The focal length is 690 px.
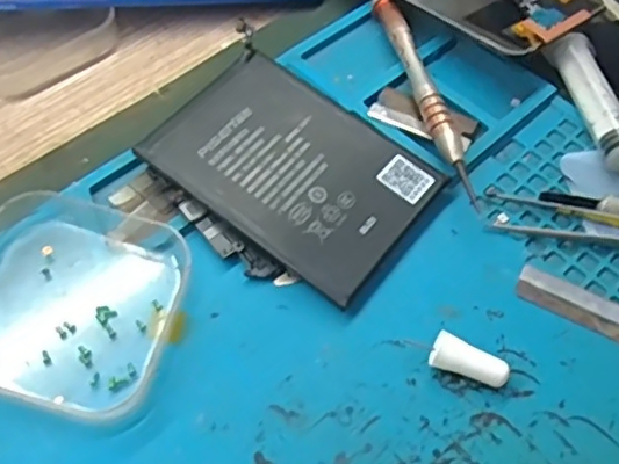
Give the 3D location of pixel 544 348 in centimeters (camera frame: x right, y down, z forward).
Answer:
(7.3, 3.6, 21.8)

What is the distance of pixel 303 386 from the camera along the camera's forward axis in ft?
0.683

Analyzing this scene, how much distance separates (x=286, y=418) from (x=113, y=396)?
0.166 feet

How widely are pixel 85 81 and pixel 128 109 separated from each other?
27 millimetres

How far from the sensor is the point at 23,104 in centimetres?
27.2

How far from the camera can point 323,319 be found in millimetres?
220

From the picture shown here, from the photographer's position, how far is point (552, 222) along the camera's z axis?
245 mm

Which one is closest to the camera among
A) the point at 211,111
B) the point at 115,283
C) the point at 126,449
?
the point at 126,449

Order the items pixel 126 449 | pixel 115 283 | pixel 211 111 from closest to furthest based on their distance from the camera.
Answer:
pixel 126 449 < pixel 115 283 < pixel 211 111

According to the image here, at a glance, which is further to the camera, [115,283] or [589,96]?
[589,96]

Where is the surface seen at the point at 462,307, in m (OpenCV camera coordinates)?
(0.049, 0.025, 0.224)

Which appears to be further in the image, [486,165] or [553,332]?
[486,165]

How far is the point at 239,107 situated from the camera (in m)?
0.248

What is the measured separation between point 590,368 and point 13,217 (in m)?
0.184

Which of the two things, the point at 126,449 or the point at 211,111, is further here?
the point at 211,111

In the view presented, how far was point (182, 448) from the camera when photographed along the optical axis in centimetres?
19.6

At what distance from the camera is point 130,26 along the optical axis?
11.77 inches

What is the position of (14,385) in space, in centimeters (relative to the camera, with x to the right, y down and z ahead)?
(-8.4, 4.4, 19.9)

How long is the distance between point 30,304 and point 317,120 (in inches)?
4.49

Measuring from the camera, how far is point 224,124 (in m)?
0.244

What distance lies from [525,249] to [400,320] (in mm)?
53

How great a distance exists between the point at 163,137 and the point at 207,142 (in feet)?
0.050

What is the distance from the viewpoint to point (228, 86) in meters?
0.252
